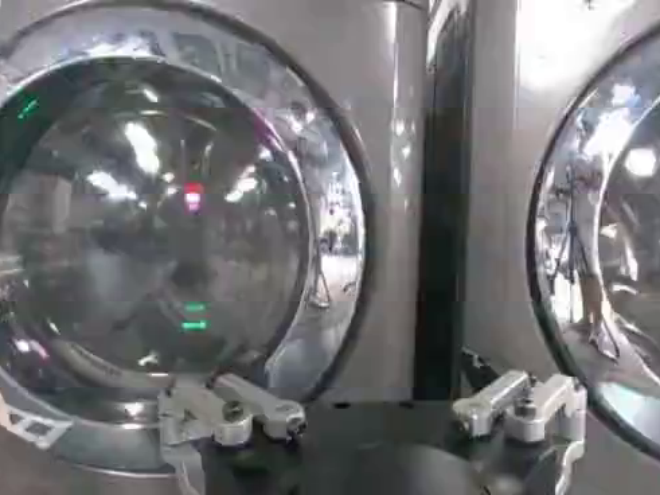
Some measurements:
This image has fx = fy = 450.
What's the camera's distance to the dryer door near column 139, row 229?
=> Roughly 59.0 centimeters from the viewpoint.
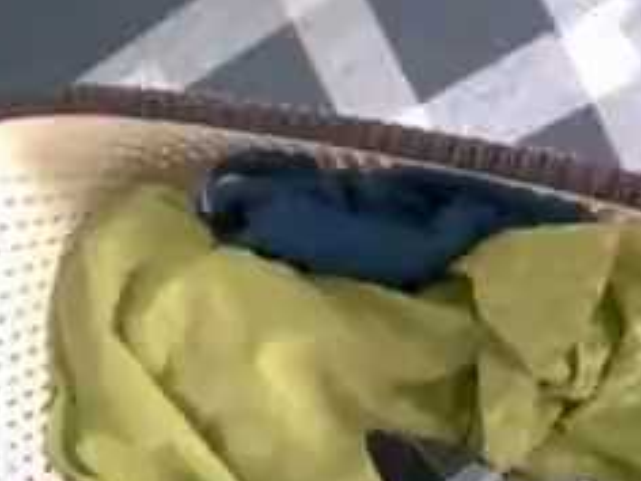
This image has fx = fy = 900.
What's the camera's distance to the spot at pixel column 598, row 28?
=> Roughly 48.1 centimeters from the viewpoint.
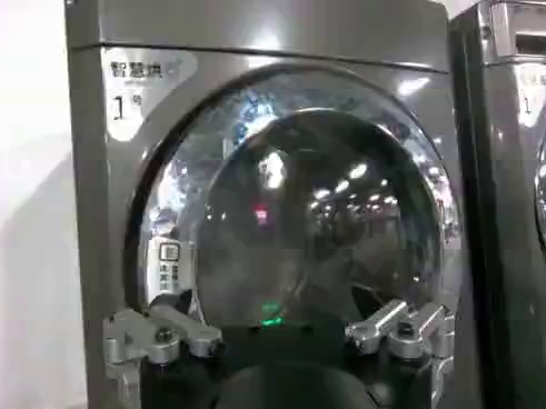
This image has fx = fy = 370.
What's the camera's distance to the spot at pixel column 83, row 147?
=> Roughly 46.7 centimeters from the viewpoint.
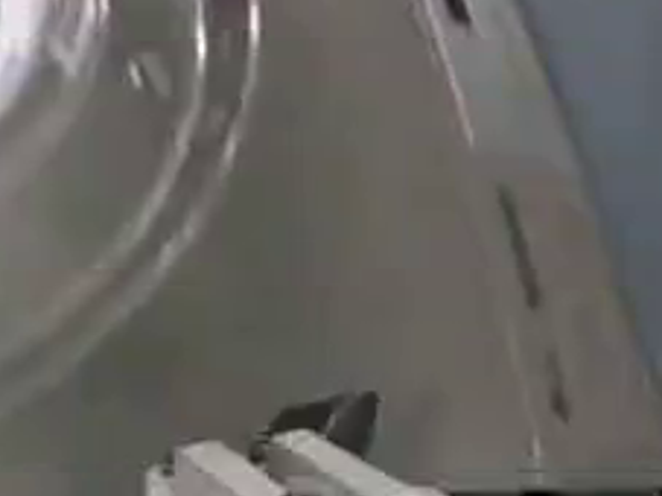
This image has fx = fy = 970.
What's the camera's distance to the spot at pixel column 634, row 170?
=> Roughly 64.8 centimeters from the viewpoint.
